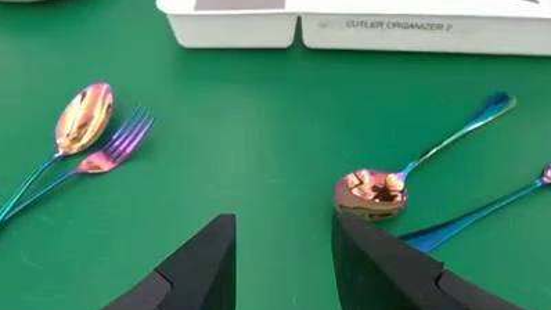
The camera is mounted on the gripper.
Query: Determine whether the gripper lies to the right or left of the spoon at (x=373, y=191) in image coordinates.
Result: left
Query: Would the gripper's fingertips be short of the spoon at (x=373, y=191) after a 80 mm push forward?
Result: Yes.
